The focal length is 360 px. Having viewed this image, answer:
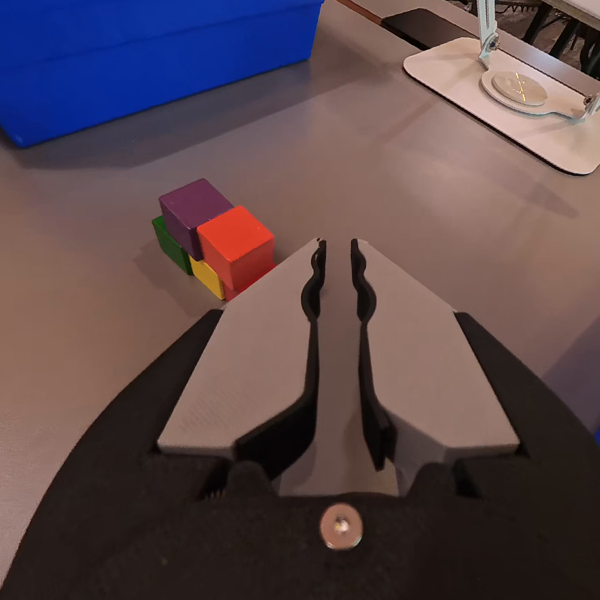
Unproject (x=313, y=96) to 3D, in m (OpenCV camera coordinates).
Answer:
(0.014, -0.189, 0.323)

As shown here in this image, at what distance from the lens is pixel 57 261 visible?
212mm

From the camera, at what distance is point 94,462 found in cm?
6.7

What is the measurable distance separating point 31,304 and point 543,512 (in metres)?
0.225

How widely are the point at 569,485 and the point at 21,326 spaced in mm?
223

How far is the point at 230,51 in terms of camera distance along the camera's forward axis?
0.291 m

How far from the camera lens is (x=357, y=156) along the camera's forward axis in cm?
28.5

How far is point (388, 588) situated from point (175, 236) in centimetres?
17.6

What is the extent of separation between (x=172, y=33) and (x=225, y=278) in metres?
0.196

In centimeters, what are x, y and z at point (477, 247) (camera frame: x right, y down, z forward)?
(12.9, -3.8, 24.6)

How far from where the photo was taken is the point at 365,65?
36.4 cm

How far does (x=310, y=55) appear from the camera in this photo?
0.363 meters

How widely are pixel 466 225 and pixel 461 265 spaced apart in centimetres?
4.1

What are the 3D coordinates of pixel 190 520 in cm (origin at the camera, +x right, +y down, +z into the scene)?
(-1.5, 3.0, 5.4)

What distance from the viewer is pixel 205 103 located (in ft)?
0.982

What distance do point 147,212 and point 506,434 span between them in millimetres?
230

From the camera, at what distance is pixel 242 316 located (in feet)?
0.315

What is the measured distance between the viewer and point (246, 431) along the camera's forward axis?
0.069m
